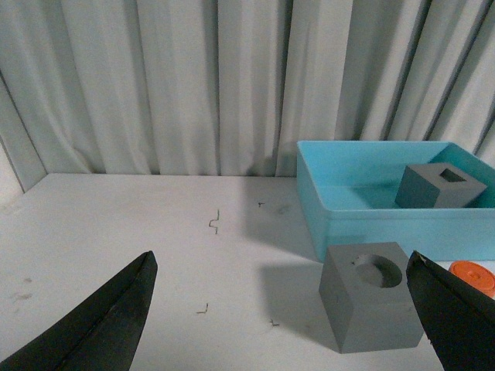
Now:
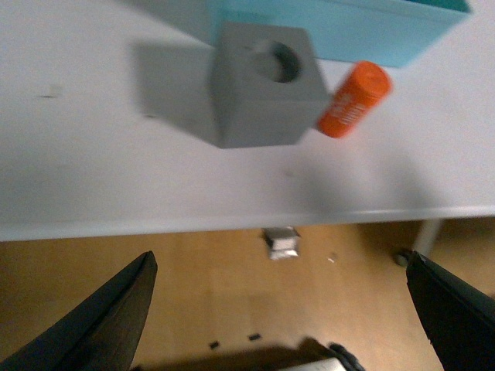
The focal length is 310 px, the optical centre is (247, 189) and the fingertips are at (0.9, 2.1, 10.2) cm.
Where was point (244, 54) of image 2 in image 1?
[350, 268]
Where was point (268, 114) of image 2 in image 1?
[380, 317]
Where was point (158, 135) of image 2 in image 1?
[283, 342]
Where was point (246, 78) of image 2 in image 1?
[354, 287]
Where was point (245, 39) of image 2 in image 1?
[348, 256]
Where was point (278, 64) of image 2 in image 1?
[379, 272]
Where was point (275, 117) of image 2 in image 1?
[386, 319]
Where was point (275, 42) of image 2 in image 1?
[373, 255]
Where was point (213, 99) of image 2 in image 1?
[327, 306]
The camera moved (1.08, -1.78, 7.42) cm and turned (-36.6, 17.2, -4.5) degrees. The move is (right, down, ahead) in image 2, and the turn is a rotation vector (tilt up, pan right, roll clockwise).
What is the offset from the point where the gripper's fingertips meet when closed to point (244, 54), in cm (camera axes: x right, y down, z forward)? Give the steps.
In image 1: (350, 268)
Lens distortion: small, but there's too little parallax to triangulate reliably
Estimated depth ≈ 26.9 cm
Right of the camera ≈ -0.2 cm
Down from the camera ≈ -11.9 cm
Offset = (right, down, depth) - fingertips = (-0.2, -11.9, 26.9) - (0.9, 2.1, 10.2) = (-1.1, -14.0, 16.7) cm
Would the fingertips close on that exact spot? no
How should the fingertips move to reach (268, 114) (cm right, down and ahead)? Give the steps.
In image 1: (380, 317)
Lens distortion: small
Corrected for the turn = (380, 317) rotated by (36.6, -17.2, 4.5) degrees = (272, 113)
Parallax in x = 272 - 268 = 4 px, too small to triangulate
Estimated depth ≈ 27.3 cm
Right of the camera = (x - centre x) × depth / focal length = (268 - 247) × 27.3 / 310 = 1.8 cm
Down from the camera = (y - centre y) × depth / focal length = (114 - 189) × 27.3 / 310 = -6.6 cm
Offset = (right, down, depth) - fingertips = (1.8, -6.6, 27.3) - (0.9, 2.1, 10.2) = (0.9, -8.7, 17.1) cm
Would the fingertips close on that exact spot? no
